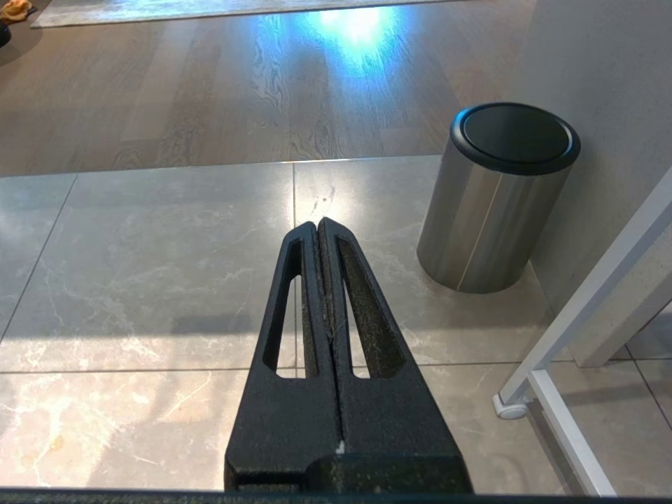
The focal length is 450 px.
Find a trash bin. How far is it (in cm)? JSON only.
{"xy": [512, 149], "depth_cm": 66.9}
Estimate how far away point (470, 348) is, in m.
0.767
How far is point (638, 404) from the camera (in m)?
0.706
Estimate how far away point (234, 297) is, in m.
0.861
